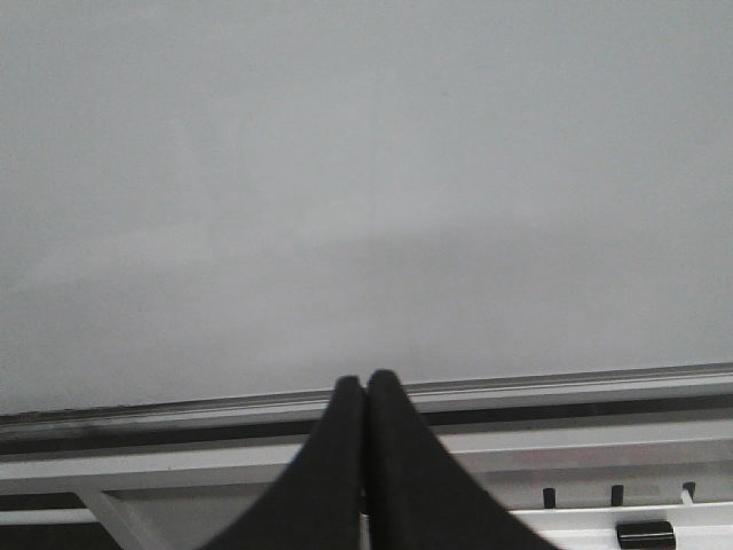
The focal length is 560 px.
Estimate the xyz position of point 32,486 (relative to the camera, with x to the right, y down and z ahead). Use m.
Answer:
(-0.229, 0.151, 0.383)

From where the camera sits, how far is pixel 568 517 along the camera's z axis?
1.221 ft

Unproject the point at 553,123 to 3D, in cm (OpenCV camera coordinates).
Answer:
(6.9, -5.3, 21.3)

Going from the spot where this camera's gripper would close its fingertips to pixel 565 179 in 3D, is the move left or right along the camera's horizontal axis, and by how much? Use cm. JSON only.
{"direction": "right", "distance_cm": 7.7}

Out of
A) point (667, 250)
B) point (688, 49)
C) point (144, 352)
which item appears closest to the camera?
point (688, 49)

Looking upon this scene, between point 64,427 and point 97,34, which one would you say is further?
point 64,427

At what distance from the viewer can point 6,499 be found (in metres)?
0.41

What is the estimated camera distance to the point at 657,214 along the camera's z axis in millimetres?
230

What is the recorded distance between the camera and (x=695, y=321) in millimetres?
260

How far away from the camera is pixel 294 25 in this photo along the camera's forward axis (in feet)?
0.66

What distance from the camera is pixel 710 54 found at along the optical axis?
0.637 feet

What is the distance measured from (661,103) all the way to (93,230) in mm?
243

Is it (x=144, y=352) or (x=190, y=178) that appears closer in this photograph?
(x=190, y=178)

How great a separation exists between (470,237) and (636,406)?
147mm

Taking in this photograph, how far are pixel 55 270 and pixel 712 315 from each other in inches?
12.20

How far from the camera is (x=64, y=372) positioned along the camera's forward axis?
0.32 m

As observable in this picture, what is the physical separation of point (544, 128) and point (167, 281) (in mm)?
184

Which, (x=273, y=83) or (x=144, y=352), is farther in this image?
(x=144, y=352)

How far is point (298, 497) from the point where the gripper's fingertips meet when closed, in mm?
47

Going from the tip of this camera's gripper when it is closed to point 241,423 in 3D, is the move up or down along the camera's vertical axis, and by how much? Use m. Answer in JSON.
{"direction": "down", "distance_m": 0.061}

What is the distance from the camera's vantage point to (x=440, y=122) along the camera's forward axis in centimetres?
21.6

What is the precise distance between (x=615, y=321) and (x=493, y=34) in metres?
0.14

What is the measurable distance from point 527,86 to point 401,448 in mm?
162

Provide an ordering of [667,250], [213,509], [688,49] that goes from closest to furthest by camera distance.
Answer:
[688,49] < [667,250] < [213,509]

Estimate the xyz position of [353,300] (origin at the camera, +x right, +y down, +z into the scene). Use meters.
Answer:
(-0.008, 0.018, 0.269)

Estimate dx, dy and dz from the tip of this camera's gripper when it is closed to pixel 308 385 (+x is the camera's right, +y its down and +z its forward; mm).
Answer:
(-34, 35, 187)

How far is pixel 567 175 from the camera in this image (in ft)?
0.73
